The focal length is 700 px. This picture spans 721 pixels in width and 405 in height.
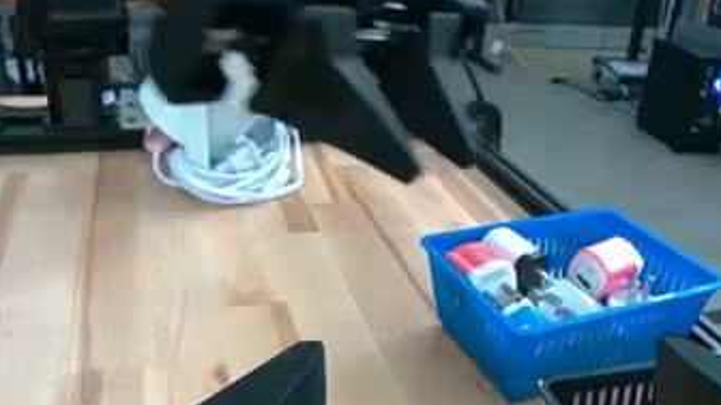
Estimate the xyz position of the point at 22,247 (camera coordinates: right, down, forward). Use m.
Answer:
(-0.240, 0.034, 0.527)

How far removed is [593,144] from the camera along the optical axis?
3436 millimetres

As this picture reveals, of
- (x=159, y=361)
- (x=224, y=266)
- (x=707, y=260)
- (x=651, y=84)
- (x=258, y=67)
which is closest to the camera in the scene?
(x=258, y=67)

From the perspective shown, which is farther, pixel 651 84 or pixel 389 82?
pixel 651 84

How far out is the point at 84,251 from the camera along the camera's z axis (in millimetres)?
523

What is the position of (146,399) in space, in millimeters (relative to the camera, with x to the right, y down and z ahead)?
(-112, 105, 375)

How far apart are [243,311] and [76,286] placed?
11.5cm

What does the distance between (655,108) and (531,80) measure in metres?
1.17

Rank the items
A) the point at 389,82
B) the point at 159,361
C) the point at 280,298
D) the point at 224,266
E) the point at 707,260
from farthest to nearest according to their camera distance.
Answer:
1. the point at 707,260
2. the point at 224,266
3. the point at 280,298
4. the point at 159,361
5. the point at 389,82

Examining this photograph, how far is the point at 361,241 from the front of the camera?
55.2 centimetres

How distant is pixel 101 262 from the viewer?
20.08 inches

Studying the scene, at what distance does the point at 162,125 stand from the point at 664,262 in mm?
421

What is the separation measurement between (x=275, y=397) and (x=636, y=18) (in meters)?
4.59

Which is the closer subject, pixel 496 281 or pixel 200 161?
pixel 496 281

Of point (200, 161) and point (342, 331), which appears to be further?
point (200, 161)

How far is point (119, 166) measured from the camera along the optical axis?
68.2cm

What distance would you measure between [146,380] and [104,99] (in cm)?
39.4

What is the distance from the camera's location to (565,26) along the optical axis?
456.7 centimetres

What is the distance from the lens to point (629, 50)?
441.7cm

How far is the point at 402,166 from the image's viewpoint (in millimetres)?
300

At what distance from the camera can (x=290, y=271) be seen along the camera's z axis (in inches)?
19.86

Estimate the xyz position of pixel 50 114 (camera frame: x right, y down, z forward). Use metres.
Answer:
(-0.288, -0.081, 0.700)

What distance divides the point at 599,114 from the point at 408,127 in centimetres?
385.1
